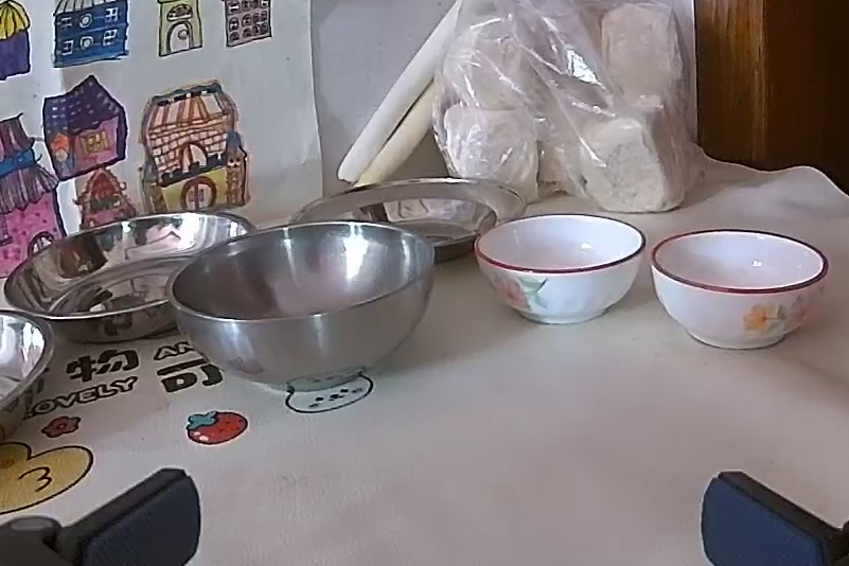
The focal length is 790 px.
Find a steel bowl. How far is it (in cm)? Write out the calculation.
Position in the image: (349, 319)
Endpoints: (175, 315), (429, 293)
Apparent size = √((429 − 175)² + (315 − 293)²) = 255 px
Real size ≈ 11.0 cm
Distance from the camera = focal length × real size / apparent size = 790 × 11.0 / 255 = 34.1 cm
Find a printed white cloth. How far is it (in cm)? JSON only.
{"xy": [484, 515], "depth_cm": 26.0}
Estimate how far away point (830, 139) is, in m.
0.689
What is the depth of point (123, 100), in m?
0.516
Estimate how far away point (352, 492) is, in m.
0.279
